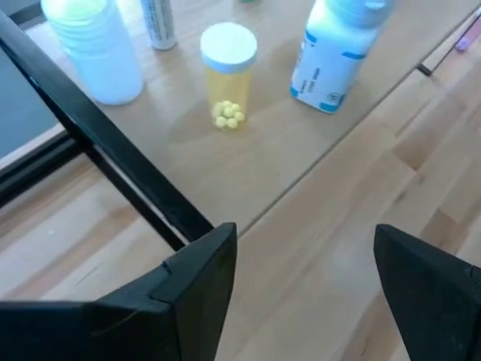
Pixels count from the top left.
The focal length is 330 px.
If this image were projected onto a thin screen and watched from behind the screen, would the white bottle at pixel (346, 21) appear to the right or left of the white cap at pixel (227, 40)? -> left
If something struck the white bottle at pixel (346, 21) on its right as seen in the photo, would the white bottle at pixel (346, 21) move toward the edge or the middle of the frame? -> the middle
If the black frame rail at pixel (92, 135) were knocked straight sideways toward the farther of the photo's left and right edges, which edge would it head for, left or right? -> right
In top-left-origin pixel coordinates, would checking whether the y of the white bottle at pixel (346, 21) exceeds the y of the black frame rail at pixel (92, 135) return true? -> no
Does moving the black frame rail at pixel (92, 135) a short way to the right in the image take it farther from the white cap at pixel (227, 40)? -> no
